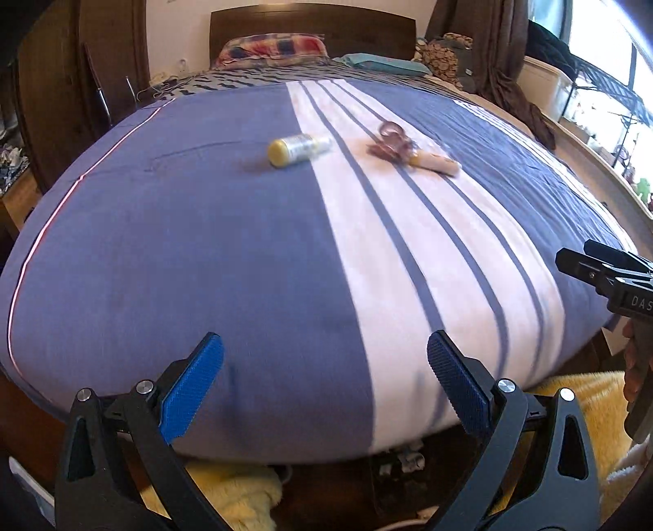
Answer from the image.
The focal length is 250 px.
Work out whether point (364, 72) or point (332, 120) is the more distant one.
point (364, 72)
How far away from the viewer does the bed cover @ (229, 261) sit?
16.8 centimeters
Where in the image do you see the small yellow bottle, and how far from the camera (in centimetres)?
(297, 148), 24.8 centimeters
